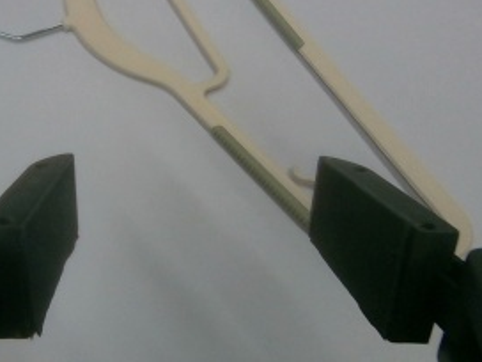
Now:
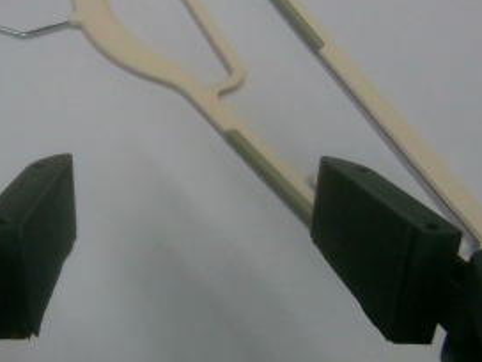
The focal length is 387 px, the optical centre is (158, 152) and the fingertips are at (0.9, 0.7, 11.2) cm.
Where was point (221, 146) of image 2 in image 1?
[210, 144]
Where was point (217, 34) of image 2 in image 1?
[202, 35]
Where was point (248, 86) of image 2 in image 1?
[233, 84]
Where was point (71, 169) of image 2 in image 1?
[73, 169]
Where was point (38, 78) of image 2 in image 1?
[34, 81]
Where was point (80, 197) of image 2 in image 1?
[79, 194]
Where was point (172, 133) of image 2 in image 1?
[163, 131]
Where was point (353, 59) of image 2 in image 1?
[332, 57]
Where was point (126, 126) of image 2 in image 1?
[120, 126]
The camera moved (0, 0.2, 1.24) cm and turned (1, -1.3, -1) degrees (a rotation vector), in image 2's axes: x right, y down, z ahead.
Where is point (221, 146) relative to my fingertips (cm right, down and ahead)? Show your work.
Match in image 1: (210, 144)
Lens distortion: small
With the camera's turn undone = (210, 144) rotated by (-1, 1.3, 1) degrees = (219, 152)
Disparity in y = 152 − 146 = 6 px, too small to triangulate
Depth ≈ 19.2 cm
Right of the camera = (x − centre x) × depth ÷ focal length = (221 − 158) × 19.2 ÷ 387 = 3.1 cm
Down from the camera = (y − centre y) × depth ÷ focal length = (146 − 152) × 19.2 ÷ 387 = -0.3 cm
Offset = (right, down, depth) − fingertips = (3.1, -0.3, 19.2) − (0.9, 0.7, 11.2) = (2.2, -1.0, 8.0) cm
Would the fingertips close on that exact spot? no
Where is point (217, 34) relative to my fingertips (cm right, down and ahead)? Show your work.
Match in image 1: (202, 35)
Lens distortion: small
With the camera's turn undone = (202, 35) rotated by (-1, 1.3, 1) degrees = (213, 43)
Disparity in y = 43 − 34 = 9 px, too small to triangulate
Depth ≈ 22.1 cm
Right of the camera = (x − centre x) × depth ÷ focal length = (217 − 158) × 22.1 ÷ 387 = 3.4 cm
Down from the camera = (y − centre y) × depth ÷ focal length = (34 − 152) × 22.1 ÷ 387 = -6.7 cm
Offset = (right, down, depth) − fingertips = (3.4, -6.7, 22.1) − (0.9, 0.7, 11.2) = (2.5, -7.4, 10.9) cm
Would the fingertips close on that exact spot? no
